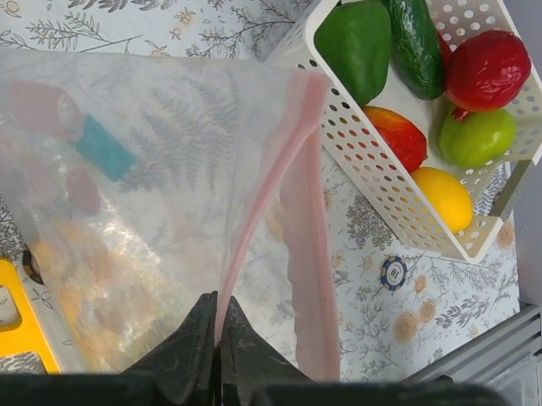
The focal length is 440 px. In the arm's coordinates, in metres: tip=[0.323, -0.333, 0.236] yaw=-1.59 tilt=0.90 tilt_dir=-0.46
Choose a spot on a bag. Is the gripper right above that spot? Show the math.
Bag: at (148, 154)
Spot straight below the gripper: (92, 252)
Offset right in the image ≈ 0.039 m
Offset up in the image ≈ 0.073 m
Image right, in the arm's axes = (cos(yaw), sin(yaw)) = (cos(-1.59), sin(-1.59)) = (-0.019, -1.000)
Image up, in the arm's axes = (-sin(yaw), cos(yaw)) = (1.000, -0.019)
Move = offset right · image right + offset up · image up = 0.039 · (-0.019, -1.000) + 0.073 · (1.000, -0.019) = (0.072, -0.040) m
New position = tip + move = (0.323, -0.333) + (0.072, -0.040) = (0.395, -0.373) m
Distance to move = √(0.072² + (-0.040)²) = 0.082 m
Lined up (within 0.02 m)? 0.082 ≥ 0.02, so no
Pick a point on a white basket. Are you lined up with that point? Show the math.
White basket: at (366, 167)
Spot straight below the gripper: (92, 252)
Offset right in the image ≈ 0.252 m
Offset up in the image ≈ 0.073 m
Image right, in the arm's axes = (cos(yaw), sin(yaw)) = (cos(-1.59), sin(-1.59)) = (-0.019, -1.000)
Image up, in the arm's axes = (-sin(yaw), cos(yaw)) = (1.000, -0.019)
Move = offset right · image right + offset up · image up = 0.252 · (-0.019, -1.000) + 0.073 · (1.000, -0.019) = (0.068, -0.253) m
New position = tip + move = (0.323, -0.333) + (0.068, -0.253) = (0.391, -0.586) m
Distance to move = √(0.068² + (-0.253)²) = 0.262 m
Lined up (within 0.02 m)? 0.262 ≥ 0.02, so no
